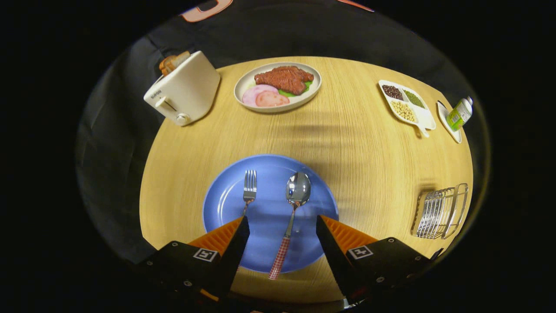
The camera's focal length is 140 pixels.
By my estimate, the spot at pixel (x=195, y=201) is 24.3 centimeters from the camera.
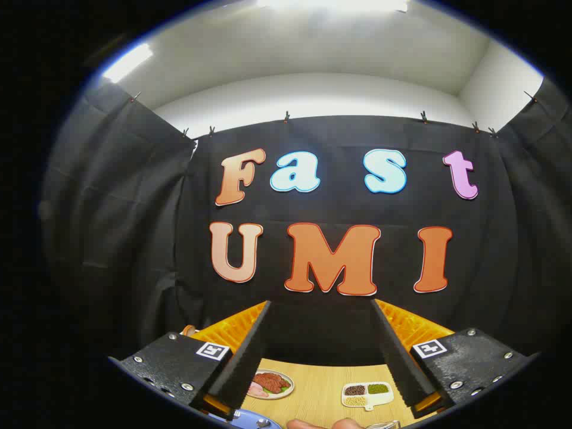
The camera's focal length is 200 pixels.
By my estimate, the spot at pixel (x=314, y=235) is 71.3 centimeters from the camera.
